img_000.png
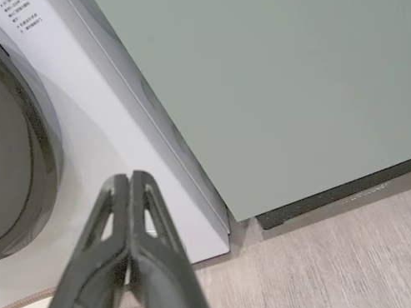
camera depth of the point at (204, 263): 73.8 cm
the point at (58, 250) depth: 65.8 cm
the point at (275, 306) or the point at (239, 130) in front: the point at (239, 130)
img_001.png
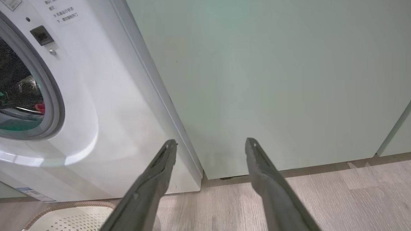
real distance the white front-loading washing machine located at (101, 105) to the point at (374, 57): 42.1 cm
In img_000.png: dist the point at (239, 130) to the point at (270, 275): 25.9 cm
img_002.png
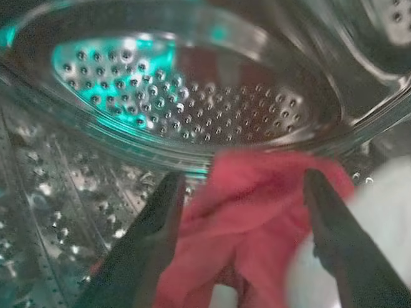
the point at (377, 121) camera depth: 33.1 cm
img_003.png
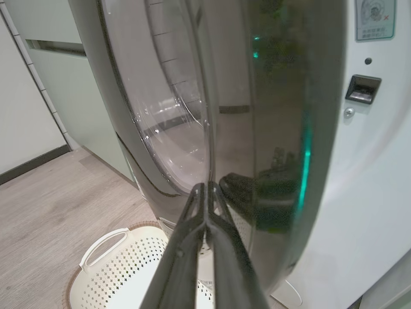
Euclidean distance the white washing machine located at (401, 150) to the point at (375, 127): 2.9 cm
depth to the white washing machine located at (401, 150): 16.6 cm
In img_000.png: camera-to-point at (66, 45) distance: 42.7 cm
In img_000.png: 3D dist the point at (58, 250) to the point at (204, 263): 25.3 cm
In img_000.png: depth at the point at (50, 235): 63.1 cm
